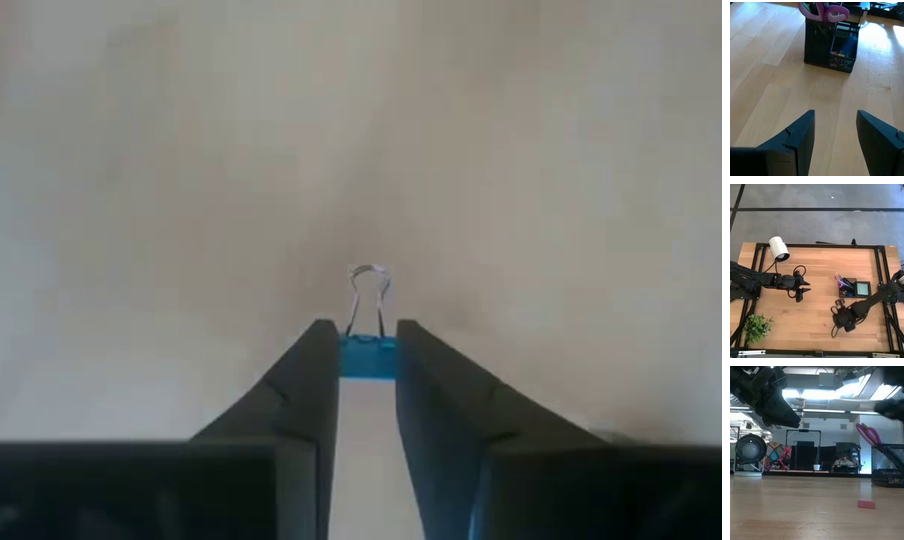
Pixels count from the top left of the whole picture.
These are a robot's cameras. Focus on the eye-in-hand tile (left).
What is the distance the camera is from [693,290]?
172 millimetres

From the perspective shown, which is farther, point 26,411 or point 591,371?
point 591,371

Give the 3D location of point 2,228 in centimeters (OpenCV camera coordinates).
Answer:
(-8.9, -1.0, 11.4)

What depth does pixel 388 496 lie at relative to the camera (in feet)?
0.509

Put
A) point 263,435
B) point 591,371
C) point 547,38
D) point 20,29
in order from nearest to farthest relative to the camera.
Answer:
point 263,435 < point 20,29 < point 547,38 < point 591,371

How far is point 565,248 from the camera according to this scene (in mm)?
157

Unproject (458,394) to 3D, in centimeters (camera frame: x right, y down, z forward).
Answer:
(1.4, 1.8, 7.3)

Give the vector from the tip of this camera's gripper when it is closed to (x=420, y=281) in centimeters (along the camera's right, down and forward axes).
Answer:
(1.5, -1.5, 3.6)

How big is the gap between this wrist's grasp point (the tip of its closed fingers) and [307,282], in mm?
35

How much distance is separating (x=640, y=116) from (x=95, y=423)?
185mm

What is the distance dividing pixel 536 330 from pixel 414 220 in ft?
0.181

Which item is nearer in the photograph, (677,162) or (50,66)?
(50,66)

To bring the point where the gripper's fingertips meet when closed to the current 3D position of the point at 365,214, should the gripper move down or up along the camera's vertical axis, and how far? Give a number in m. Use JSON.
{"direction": "up", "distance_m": 0.034}

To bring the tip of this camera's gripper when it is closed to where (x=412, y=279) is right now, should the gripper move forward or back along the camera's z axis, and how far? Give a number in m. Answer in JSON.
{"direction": "forward", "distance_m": 0.035}

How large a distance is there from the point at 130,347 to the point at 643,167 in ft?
0.535

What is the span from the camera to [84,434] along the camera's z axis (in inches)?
5.01

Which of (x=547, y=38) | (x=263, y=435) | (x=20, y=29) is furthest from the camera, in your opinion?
(x=547, y=38)

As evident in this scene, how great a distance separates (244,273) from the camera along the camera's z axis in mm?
132

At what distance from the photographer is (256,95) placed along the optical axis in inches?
4.92

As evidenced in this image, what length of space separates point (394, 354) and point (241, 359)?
0.055m

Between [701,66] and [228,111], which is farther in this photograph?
[701,66]

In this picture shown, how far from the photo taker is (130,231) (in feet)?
0.401

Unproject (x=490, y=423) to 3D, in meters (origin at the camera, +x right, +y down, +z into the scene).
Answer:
(0.017, 0.020, 0.065)

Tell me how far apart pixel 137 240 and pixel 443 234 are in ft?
0.279

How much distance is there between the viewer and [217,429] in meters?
0.061

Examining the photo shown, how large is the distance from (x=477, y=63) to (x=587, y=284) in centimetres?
7.7

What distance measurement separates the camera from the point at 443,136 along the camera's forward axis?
5.53 inches
